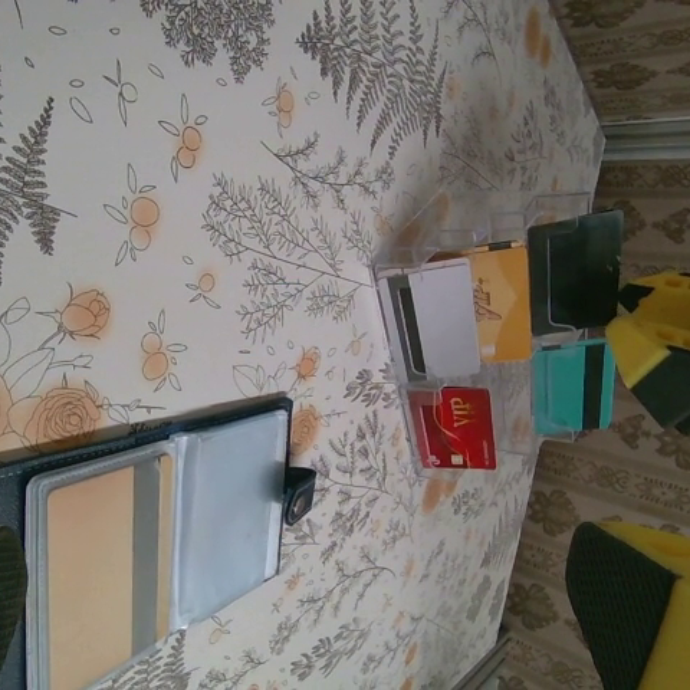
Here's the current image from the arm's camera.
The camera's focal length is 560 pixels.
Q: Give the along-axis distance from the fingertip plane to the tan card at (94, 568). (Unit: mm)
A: 82 mm
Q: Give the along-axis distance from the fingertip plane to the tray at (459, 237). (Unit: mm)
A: 264 mm
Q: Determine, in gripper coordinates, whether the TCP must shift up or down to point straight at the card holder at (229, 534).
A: down
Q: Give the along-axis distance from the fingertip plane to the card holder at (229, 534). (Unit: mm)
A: 132 mm
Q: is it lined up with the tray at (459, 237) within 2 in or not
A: no
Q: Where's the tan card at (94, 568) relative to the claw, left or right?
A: left
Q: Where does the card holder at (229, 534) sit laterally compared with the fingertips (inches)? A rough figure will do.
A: 1 in to the left
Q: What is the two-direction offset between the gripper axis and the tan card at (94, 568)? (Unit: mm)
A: 73 mm to the left / 95 mm down
